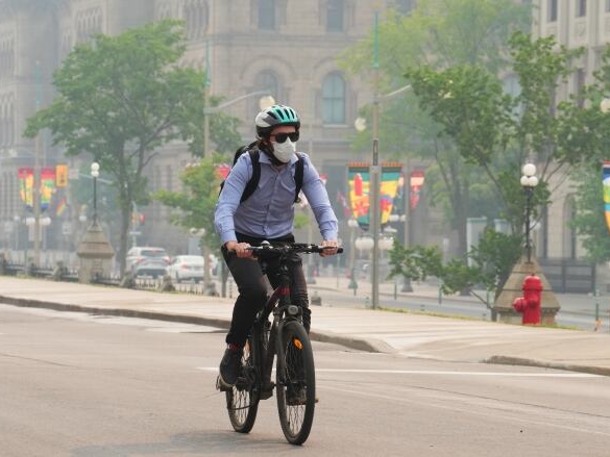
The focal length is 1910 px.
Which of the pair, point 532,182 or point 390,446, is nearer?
point 390,446

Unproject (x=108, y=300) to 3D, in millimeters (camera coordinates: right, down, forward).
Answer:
(-3660, 1343, 35699)

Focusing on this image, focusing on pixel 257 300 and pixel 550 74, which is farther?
pixel 550 74

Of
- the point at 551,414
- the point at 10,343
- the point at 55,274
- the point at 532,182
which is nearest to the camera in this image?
the point at 551,414

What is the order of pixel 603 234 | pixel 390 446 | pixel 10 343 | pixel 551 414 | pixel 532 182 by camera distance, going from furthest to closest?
pixel 603 234 → pixel 532 182 → pixel 10 343 → pixel 551 414 → pixel 390 446

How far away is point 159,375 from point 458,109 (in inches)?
1334

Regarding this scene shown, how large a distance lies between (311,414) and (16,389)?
179 inches

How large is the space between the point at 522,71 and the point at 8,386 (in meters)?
37.2

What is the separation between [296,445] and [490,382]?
5767 millimetres

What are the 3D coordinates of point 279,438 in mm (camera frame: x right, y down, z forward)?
(-162, 1366, 12385)

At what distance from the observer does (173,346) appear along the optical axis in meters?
23.1

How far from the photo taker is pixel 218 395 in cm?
1533

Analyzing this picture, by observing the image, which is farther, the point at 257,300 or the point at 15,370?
the point at 15,370

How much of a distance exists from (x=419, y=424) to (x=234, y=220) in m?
2.04

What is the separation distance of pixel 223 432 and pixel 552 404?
341 centimetres

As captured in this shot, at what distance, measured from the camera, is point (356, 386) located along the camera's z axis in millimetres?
16324

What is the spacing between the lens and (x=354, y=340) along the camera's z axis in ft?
76.4

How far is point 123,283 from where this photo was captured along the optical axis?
51808mm

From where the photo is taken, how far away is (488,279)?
50.6 meters

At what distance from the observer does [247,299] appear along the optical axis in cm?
1235

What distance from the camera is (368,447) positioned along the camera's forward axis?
1191cm

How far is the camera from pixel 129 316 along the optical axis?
104 ft

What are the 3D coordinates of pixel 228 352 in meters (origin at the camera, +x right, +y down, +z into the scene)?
(-0.50, 0.82, 12.67)
